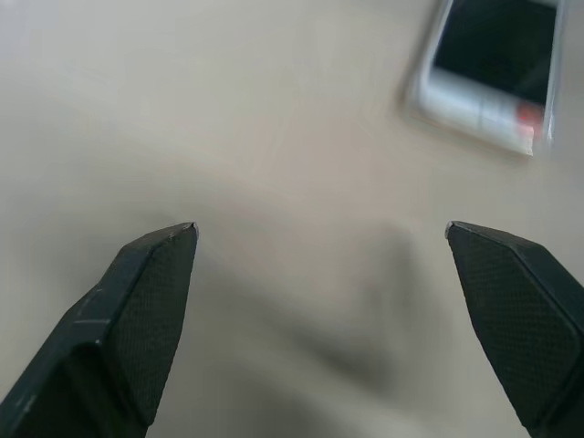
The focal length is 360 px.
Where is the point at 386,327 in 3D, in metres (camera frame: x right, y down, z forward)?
(0.028, 0.031, 0.105)

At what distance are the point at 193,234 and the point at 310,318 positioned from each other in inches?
1.64

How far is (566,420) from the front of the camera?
0.058 m

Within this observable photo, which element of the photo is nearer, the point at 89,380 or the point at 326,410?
the point at 89,380

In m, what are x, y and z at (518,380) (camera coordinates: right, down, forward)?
(0.044, 0.031, 0.068)

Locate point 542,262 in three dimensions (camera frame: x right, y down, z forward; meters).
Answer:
(0.048, 0.008, 0.067)

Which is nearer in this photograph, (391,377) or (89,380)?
(89,380)

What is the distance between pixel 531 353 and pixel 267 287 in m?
0.067

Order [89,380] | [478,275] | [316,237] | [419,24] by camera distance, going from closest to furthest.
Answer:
[89,380] < [478,275] < [316,237] < [419,24]

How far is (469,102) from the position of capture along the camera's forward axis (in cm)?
13.9

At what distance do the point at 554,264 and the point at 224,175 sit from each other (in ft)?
0.315

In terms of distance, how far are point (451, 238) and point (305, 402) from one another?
5.9 cm

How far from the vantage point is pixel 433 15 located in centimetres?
16.4

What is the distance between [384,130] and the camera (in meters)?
0.139

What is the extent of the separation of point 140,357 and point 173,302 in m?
0.018

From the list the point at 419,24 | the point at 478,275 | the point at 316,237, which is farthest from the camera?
the point at 419,24

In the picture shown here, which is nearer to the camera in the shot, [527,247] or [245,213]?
[527,247]

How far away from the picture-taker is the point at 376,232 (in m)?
0.118

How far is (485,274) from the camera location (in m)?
0.080

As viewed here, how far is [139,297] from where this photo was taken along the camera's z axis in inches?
2.54

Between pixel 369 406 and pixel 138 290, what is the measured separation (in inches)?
2.70

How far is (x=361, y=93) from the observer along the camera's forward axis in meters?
0.146

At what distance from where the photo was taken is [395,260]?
0.372 ft
